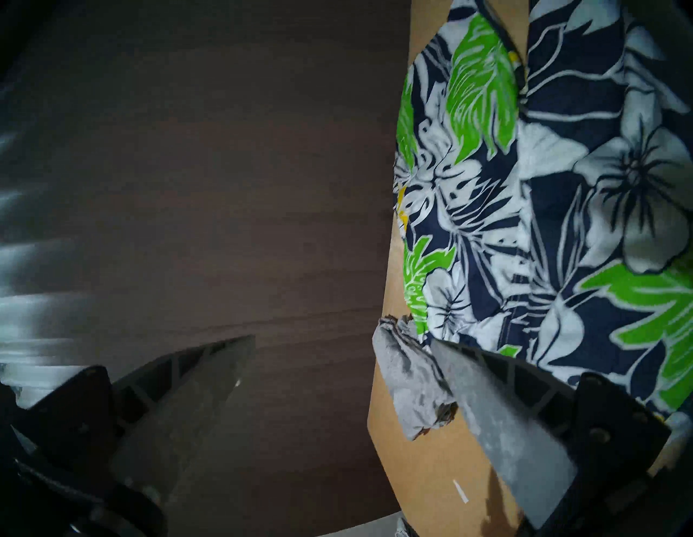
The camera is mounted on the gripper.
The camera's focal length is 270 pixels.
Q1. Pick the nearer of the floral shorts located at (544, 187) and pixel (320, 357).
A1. the floral shorts located at (544, 187)

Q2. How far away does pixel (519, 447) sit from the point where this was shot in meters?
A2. 0.055m

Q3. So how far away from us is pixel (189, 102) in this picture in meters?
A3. 0.712m

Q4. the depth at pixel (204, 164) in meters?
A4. 0.813m

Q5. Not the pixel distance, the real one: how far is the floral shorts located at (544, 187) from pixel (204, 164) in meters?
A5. 0.910m

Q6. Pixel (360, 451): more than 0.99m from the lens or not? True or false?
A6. true

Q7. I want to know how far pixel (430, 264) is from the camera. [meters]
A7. 0.389m

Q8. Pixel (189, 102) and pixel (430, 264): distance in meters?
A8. 0.838m

